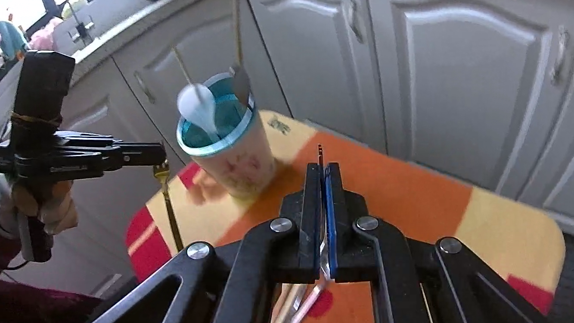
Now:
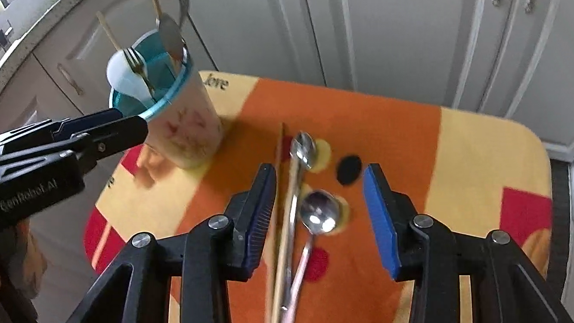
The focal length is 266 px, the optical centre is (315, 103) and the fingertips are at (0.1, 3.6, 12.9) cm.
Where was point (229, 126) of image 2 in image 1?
[281, 169]
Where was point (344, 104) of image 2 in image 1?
[384, 168]
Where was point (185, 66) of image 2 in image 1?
[251, 111]
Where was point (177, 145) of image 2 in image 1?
[232, 179]
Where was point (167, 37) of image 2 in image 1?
[237, 84]
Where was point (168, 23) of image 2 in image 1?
[240, 73]
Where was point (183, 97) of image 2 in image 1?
[244, 141]
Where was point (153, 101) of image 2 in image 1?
[217, 137]
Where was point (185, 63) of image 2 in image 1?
[251, 108]
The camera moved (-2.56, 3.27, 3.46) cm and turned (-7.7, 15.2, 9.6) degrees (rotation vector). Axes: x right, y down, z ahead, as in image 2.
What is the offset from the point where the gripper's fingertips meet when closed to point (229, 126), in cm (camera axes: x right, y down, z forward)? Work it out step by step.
Same point in image 1: (281, 169)
Lens distortion: too large to triangulate
Estimated depth ≈ 35.1 cm
Right of the camera ≈ -11.8 cm
Down from the camera ≈ 3.0 cm
From the fingertips = (right, down, depth) - fingertips = (-11.8, 3.0, 35.1) - (0.1, 3.6, 12.9) = (-11.9, -0.6, 22.2) cm
Would closing now pinch that exact spot? no
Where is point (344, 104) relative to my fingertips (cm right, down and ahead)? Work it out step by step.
Same point in image 1: (384, 168)
Lens distortion: too large to triangulate
Estimated depth ≈ 33.9 cm
Right of the camera = (x - centre x) * depth / focal length = (344 - 315) * 33.9 / 266 = 3.7 cm
Down from the camera = (y - centre y) * depth / focal length = (104 - 103) * 33.9 / 266 = 0.1 cm
From the fingertips = (right, down, depth) - fingertips = (3.7, 0.1, 33.9) - (0.1, 3.6, 12.9) = (3.6, -3.5, 21.0) cm
Would closing now pinch that exact spot? no
